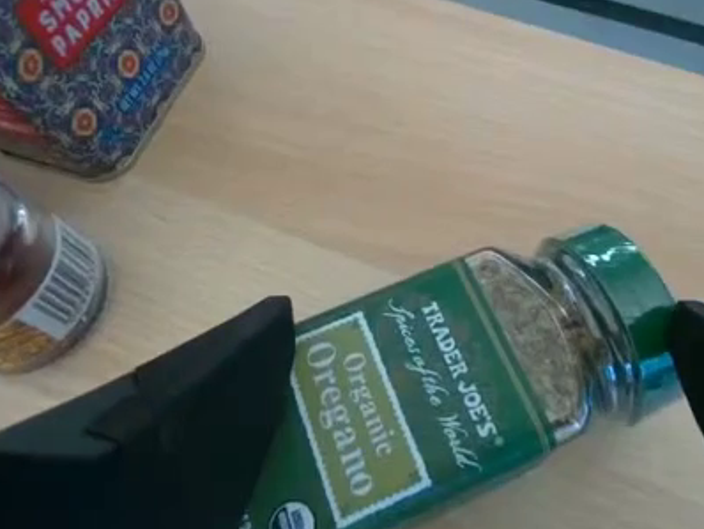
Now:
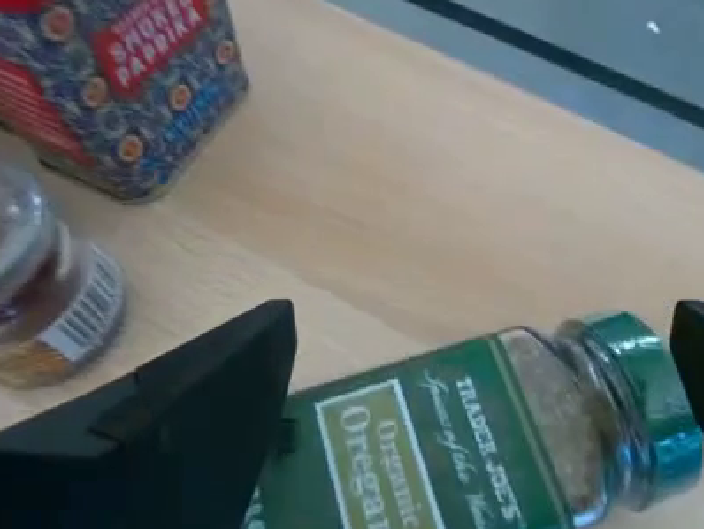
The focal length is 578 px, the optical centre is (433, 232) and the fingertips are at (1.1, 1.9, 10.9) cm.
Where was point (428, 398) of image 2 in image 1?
[395, 327]
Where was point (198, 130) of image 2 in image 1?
[156, 96]
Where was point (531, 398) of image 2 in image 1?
[503, 318]
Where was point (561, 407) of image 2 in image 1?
[536, 324]
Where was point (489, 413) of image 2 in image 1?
[458, 335]
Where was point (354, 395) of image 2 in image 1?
[318, 332]
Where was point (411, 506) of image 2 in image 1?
[383, 434]
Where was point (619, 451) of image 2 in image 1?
[600, 364]
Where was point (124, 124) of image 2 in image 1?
[72, 97]
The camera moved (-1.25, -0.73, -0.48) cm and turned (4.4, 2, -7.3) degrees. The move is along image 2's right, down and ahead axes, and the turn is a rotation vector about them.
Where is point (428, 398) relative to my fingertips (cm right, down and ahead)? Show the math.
In image 1: (395, 327)
Lens distortion: small
With the camera's turn undone = (395, 327) rotated by (-4.4, -2, 7.3) degrees = (359, 366)
Parallax in x = 359 − 428 = -69 px
Pixels from centre = 359 − 433 = -74 px
Depth = (focal length × move right − pixels from centre × move ahead) ÷ parallax = (578 × (-1.25) − (-74) × (-0.48)) ÷ (-69) = (-722.5 − 35.52) ÷ (-69) = -758.02 ÷ (-69) = 11.0 cm
Right of the camera = (x − centre x) × depth ÷ focal length = (428 − 433) × 11.0 ÷ 578 = -0.1 cm
Down from the camera = (y − centre y) × depth ÷ focal length = (398 − 232) × 11.0 ÷ 578 = 3.2 cm
From the fingertips = (right, down, depth) − fingertips = (-0.1, 3.2, 11.0) − (1.1, 1.9, 10.9) = (-1.2, 1.3, 0.1) cm
Between the fingers? maybe
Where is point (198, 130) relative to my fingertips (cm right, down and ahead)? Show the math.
In image 1: (156, 96)
Lens distortion: small
With the camera's turn undone = (156, 96) rotated by (-4.4, -2, 7.3) degrees = (153, 105)
Parallax in x = 153 − 198 = -45 px
Pixels from centre = 153 − 433 = -280 px
Depth = (focal length × move right − pixels from centre × move ahead) ÷ parallax = (578 × (-1.25) − (-280) × (-0.48)) ÷ (-45) = (-722.5 − 134.4) ÷ (-45) = -856.9 ÷ (-45) = 19.0 cm
Right of the camera = (x − centre x) × depth ÷ focal length = (198 − 433) × 19.0 ÷ 578 = -7.7 cm
Down from the camera = (y − centre y) × depth ÷ focal length = (130 − 232) × 19.0 ÷ 578 = -3.4 cm
From the fingertips = (right, down, depth) − fingertips = (-7.7, -3.4, 19.0) − (1.1, 1.9, 10.9) = (-8.8, -5.3, 8.1) cm
Between the fingers? no
